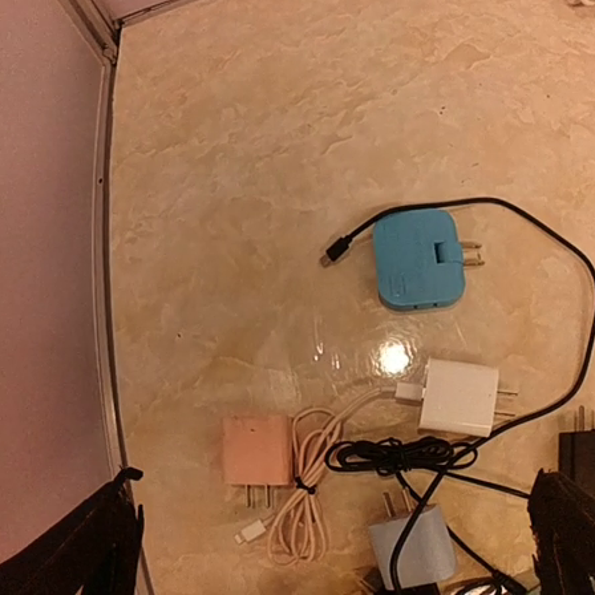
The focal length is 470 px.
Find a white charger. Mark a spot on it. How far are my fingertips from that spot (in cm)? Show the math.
Where the fingertips would meet: pixel (332, 509), depth ≈ 9.4 cm
White charger: pixel (458, 399), depth ≈ 25.4 cm
Ahead = object depth - fingertip depth = 25.4 - 9.4 = 16.0 cm
Right of the fingertips ≈ 7.4 cm
Down from the fingertips ≈ 1.9 cm
Total distance = √(ahead² + right² + down²) = √(16.0² + 7.4² + 1.9²) = 17.7 cm
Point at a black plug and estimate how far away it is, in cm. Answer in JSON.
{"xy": [590, 452], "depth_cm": 23.4}
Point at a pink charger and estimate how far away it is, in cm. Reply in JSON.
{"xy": [255, 452], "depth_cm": 26.0}
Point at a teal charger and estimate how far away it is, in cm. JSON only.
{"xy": [417, 259], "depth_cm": 29.7}
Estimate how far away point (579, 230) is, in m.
0.303
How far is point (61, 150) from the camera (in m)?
0.379
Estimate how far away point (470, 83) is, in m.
0.358
